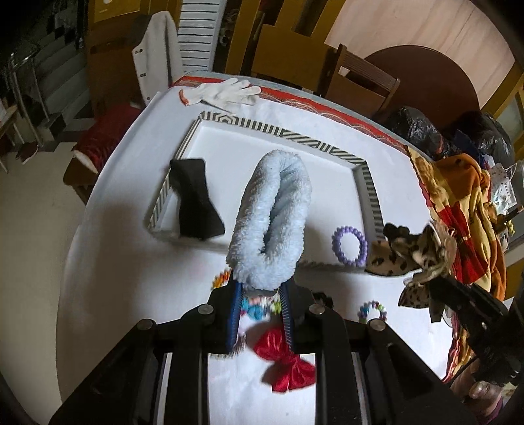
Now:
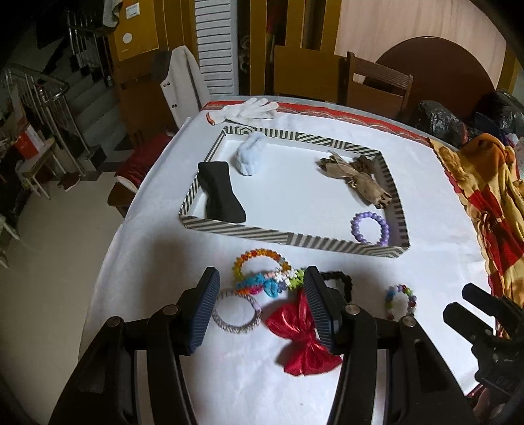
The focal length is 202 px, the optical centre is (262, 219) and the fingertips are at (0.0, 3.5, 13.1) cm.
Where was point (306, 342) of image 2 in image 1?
[291, 364]
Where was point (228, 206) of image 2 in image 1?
[204, 218]
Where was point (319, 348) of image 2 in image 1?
[303, 368]
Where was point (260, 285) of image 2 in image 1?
[244, 310]
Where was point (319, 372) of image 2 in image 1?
[302, 386]
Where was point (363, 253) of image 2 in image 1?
[342, 271]
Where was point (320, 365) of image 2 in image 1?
[304, 381]
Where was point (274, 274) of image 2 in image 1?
[259, 300]
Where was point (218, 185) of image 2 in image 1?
[194, 190]
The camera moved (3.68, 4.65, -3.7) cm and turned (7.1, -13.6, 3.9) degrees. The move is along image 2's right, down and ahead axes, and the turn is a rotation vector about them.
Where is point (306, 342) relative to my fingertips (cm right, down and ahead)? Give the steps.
Same point in image 1: (291, 364)
Lens distortion: too large to triangulate
Depth by eye ~ 18.5 cm
Right of the camera ~ 4.7 cm
Down from the camera ~ 13.3 cm
Offset = (right, down, depth) - fingertips = (4.7, 13.3, 18.5) - (0.0, 3.5, 13.1) = (4.7, 9.8, 5.4) cm
If I closed now, would that point be between the fingertips? no
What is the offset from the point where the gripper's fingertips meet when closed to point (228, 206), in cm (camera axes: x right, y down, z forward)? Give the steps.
Same point in image 1: (204, 218)
Lens distortion: small
With the camera's turn undone = (204, 218) rotated by (-7.1, 13.6, -3.9) degrees = (254, 245)
Disparity in y = 245 - 206 = 39 px
Pixels from centre = 245 - 219 = 26 px
Depth = (focal length * move down - pixels from centre * move ahead) / disparity = (202 * 4.65 - 26 * (-3.7)) / 39 = (939.3 - (-96.2)) / 39 = 1035.5 / 39 = 26.6 cm
Right of the camera = (x - centre x) * depth / focal length = (228 - 262) * 26.6 / 202 = -4.5 cm
Down from the camera = (y - centre y) * depth / focal length = (206 - 219) * 26.6 / 202 = -1.7 cm
Offset = (right, down, depth) - fingertips = (-4.5, -1.7, 26.6) - (0.0, 3.5, 13.1) = (-4.5, -5.2, 13.5) cm
If I closed now, would that point be between the fingertips? no
